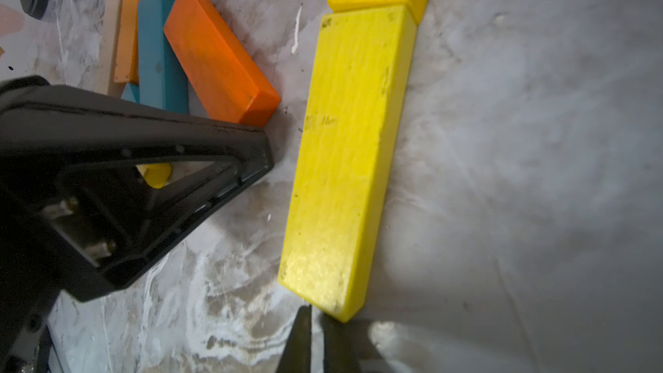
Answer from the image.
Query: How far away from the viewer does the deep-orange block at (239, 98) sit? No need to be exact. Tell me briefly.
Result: It's 108 millimetres away.
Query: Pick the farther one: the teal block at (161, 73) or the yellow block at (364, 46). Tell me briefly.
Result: The teal block is the more distant one.
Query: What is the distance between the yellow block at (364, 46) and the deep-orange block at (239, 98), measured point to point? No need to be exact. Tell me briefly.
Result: The distance is about 55 millimetres.
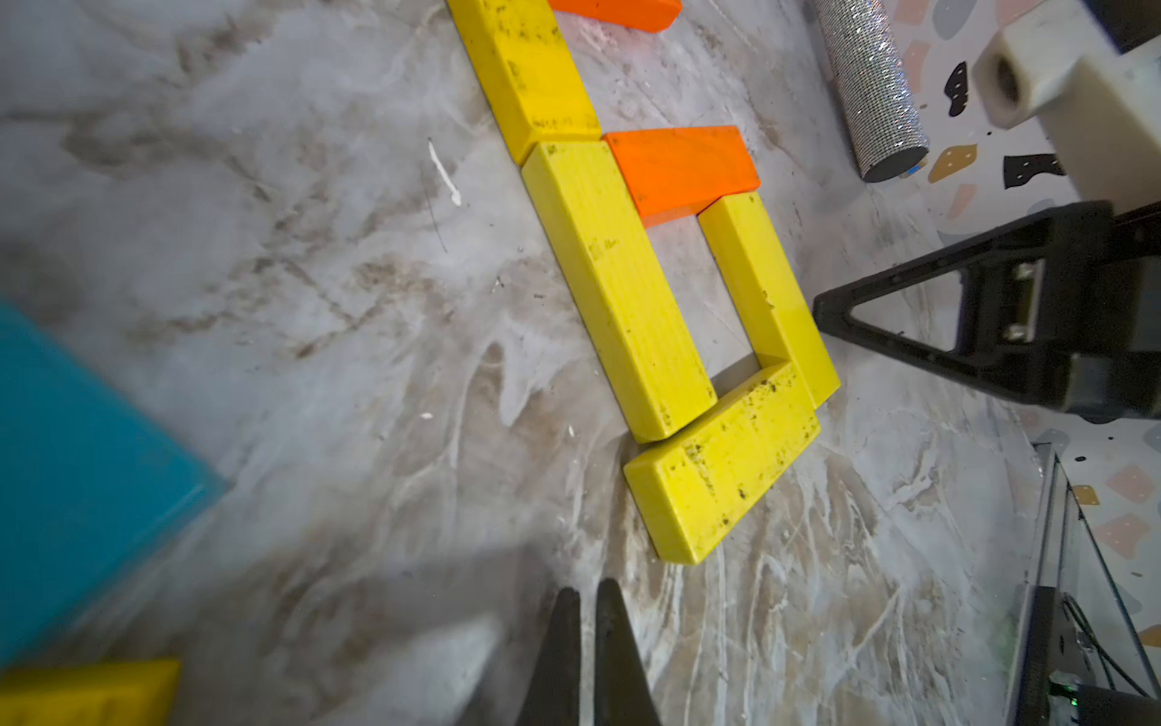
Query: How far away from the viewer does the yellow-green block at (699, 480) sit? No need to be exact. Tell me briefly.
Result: It's 118 millimetres away.
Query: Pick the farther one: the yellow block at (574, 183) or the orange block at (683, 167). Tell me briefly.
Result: The orange block is the more distant one.
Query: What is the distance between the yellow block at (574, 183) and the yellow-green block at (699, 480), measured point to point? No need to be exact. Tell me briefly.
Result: The distance is about 90 millimetres.
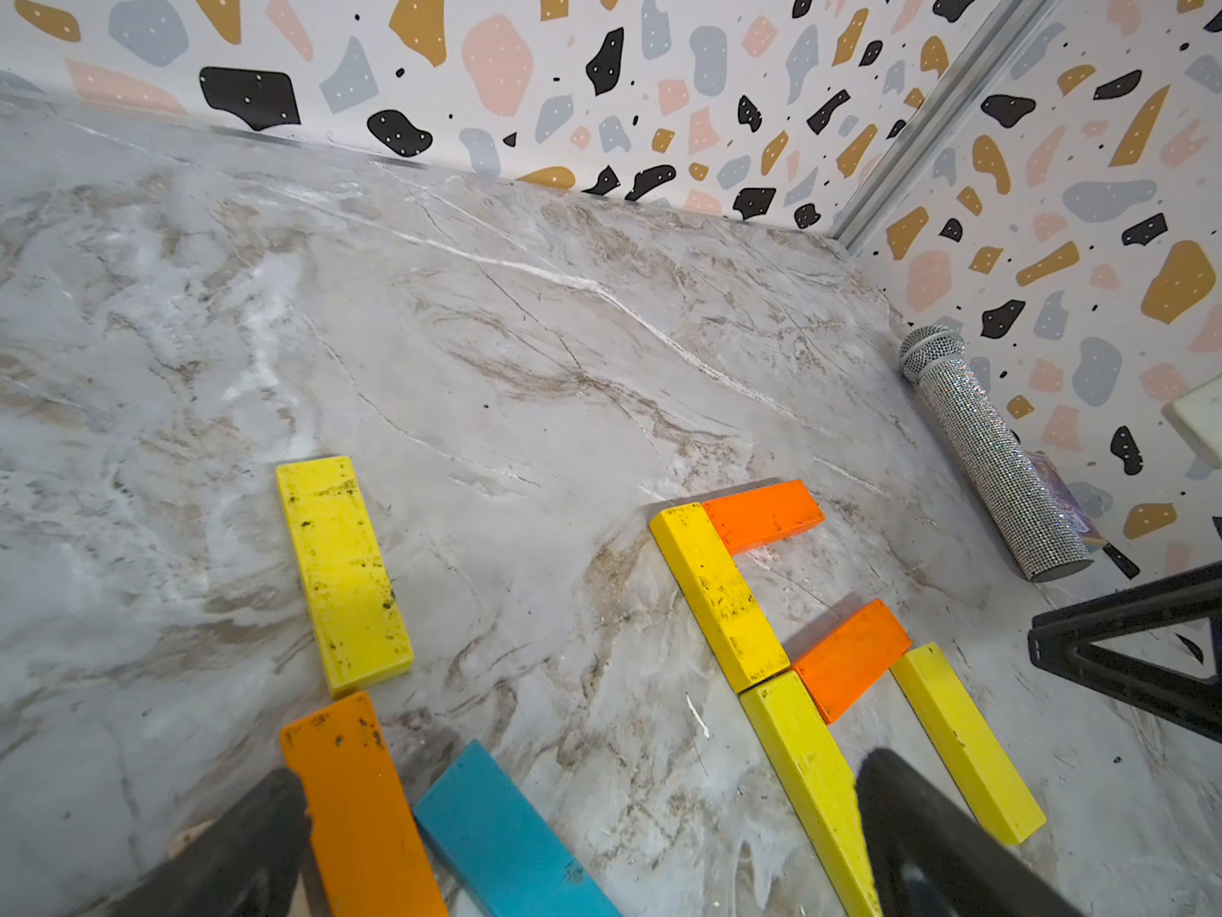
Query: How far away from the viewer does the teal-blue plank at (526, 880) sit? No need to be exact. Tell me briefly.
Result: It's 170 millimetres away.
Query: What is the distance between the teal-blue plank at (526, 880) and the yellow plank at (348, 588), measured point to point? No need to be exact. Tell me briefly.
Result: The distance is about 111 millimetres.
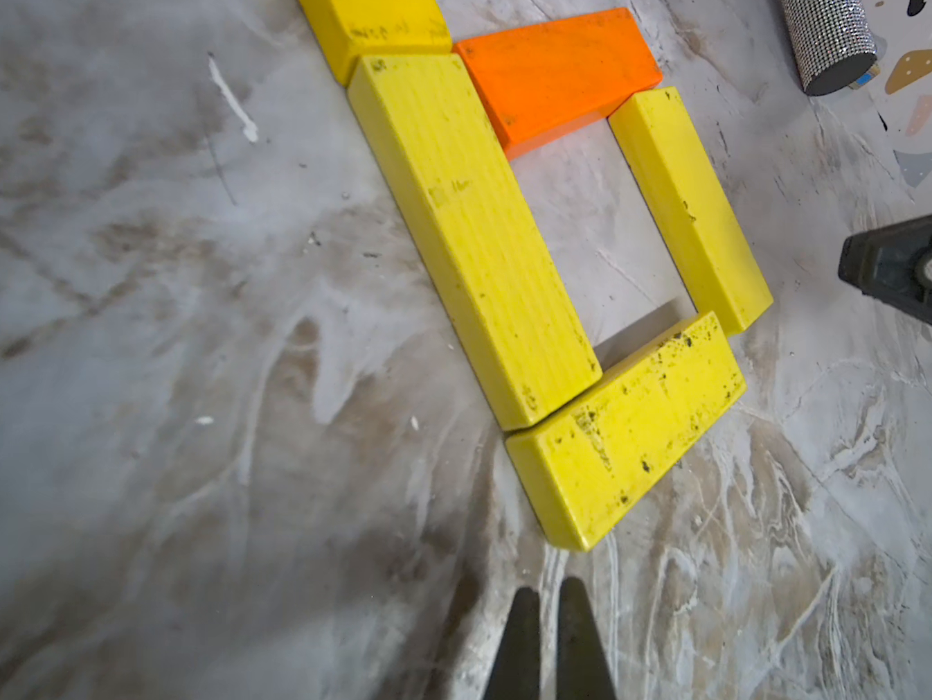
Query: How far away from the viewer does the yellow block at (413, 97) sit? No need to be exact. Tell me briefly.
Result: It's 110 millimetres away.
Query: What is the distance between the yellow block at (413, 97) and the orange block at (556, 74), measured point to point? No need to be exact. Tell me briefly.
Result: The distance is about 52 millimetres.
